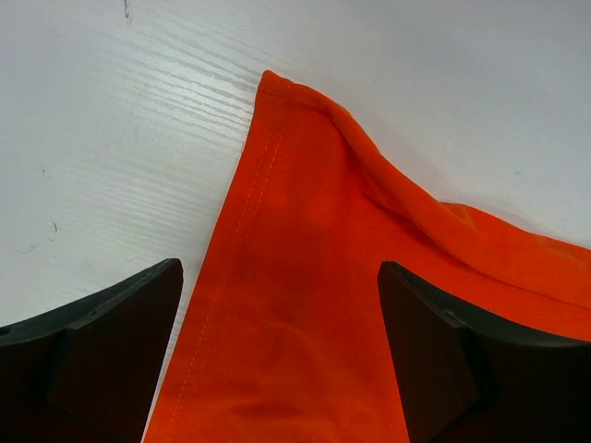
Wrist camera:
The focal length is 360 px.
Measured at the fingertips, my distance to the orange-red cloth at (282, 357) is 0.076 metres.
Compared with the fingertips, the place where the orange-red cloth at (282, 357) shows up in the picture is lower.
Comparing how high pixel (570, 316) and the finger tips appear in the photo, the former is lower.
